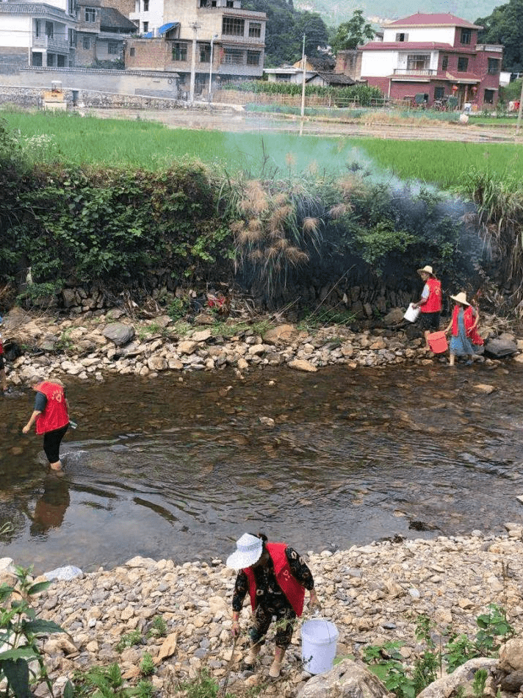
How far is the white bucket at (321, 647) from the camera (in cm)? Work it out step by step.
Opposite edges: (319, 618), (320, 673)
Actual size: about 34.4 cm
Apparent size = sqrt((320 - 319)^2 + (673 - 618)^2) = 55 px
Focal length: about 790 px
Distance from the camera = focal length * actual size / apparent size = 790 * 34.4 / 55 = 494.1 cm
